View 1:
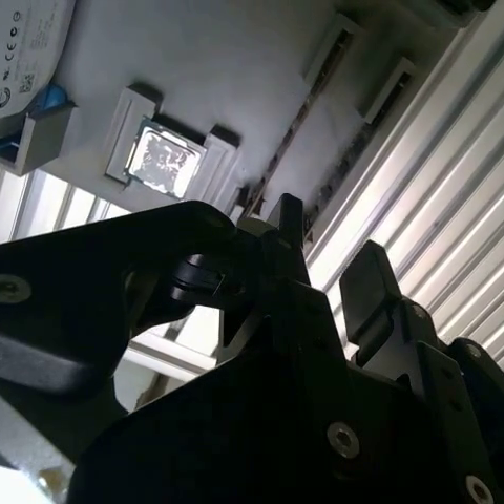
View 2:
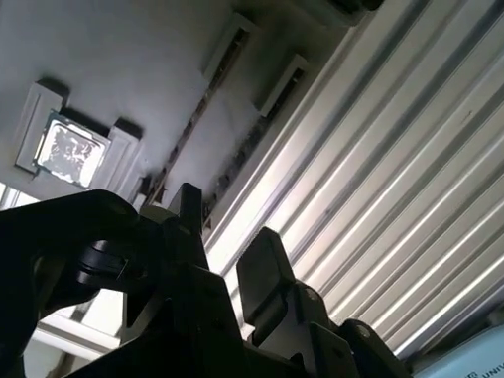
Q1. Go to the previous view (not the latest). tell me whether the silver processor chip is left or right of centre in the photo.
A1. left

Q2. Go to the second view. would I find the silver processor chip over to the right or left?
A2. left

